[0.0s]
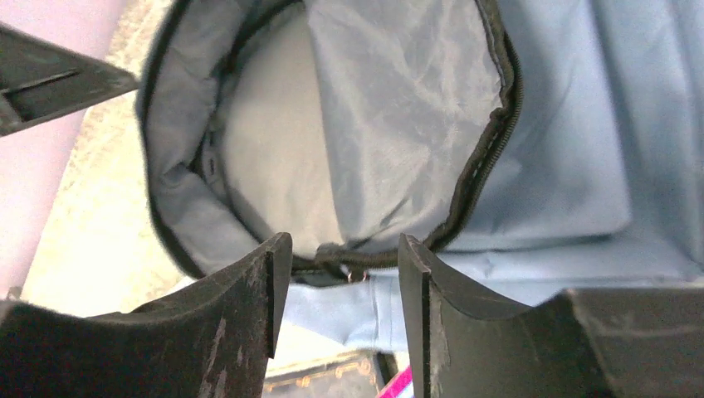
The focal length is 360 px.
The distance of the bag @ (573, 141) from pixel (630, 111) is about 2.9 centimeters.
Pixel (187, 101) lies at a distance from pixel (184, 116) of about 1.5 centimeters.
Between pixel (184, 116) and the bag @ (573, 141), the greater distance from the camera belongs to pixel (184, 116).
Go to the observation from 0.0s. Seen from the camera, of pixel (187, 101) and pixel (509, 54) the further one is pixel (187, 101).
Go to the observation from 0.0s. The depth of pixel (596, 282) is 19.2 centimeters.
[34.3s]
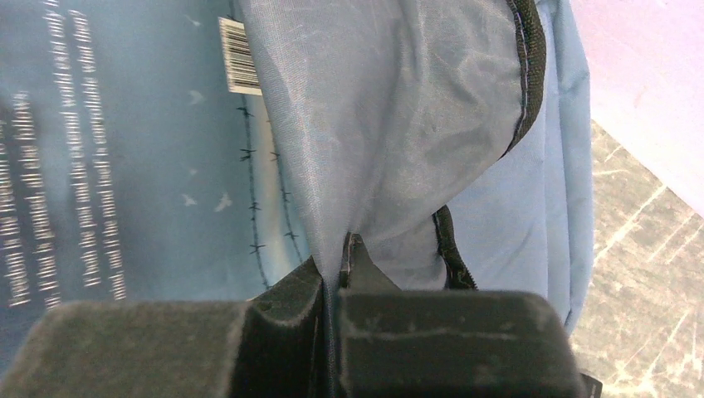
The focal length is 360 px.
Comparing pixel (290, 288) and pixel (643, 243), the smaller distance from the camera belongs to pixel (290, 288).
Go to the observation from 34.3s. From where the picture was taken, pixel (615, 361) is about 34.2 centimeters away.
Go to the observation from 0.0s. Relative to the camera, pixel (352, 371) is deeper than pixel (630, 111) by 10.0 centimeters.
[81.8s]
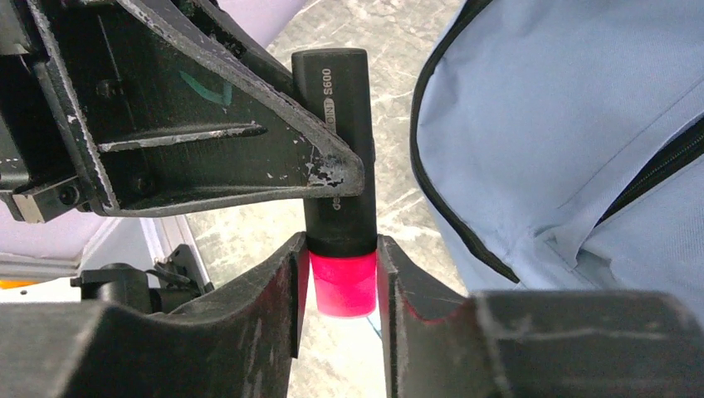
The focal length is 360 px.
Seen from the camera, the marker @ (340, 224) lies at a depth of 13.2 centimeters.
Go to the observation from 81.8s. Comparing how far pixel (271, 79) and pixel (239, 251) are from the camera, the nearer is pixel (271, 79).
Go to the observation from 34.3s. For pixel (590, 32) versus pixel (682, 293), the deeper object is pixel (682, 293).
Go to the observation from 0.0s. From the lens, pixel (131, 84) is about 27.6 centimeters away.
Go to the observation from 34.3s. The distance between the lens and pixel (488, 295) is 3.5 centimeters.
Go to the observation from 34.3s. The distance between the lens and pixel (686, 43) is 28.0 centimeters.
